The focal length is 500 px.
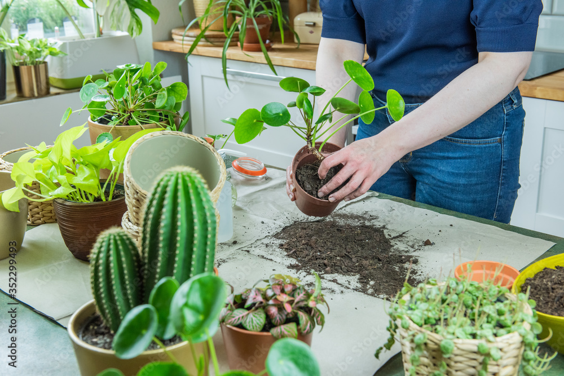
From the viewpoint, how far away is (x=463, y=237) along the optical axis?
1.00 metres

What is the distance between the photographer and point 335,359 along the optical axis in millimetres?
669

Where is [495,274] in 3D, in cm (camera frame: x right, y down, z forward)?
(25, 10, 59)

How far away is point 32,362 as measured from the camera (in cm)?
66

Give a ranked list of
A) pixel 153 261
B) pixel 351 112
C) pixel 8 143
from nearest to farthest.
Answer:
pixel 153 261 → pixel 351 112 → pixel 8 143

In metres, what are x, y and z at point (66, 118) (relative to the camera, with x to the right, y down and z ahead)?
(-0.45, -0.14, 1.05)

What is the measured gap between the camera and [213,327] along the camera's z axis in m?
0.40

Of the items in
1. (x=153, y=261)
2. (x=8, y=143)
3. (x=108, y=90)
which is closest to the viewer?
(x=153, y=261)

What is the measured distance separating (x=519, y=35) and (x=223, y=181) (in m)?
0.70

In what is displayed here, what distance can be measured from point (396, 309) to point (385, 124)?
2.79 ft

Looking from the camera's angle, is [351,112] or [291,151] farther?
[291,151]

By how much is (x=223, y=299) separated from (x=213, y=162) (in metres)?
0.48

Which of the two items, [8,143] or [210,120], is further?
[210,120]

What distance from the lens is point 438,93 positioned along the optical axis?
3.52 feet

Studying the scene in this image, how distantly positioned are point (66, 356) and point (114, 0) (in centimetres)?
247

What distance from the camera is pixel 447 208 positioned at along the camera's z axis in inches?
50.9

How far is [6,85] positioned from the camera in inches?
93.6

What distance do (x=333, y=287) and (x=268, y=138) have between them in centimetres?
177

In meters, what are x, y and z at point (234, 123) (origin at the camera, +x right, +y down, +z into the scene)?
(-0.09, -0.12, 0.96)

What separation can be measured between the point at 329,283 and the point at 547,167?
1.32 metres

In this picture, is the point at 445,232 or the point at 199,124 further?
the point at 199,124

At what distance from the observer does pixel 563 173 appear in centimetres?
178

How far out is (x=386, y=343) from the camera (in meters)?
0.69
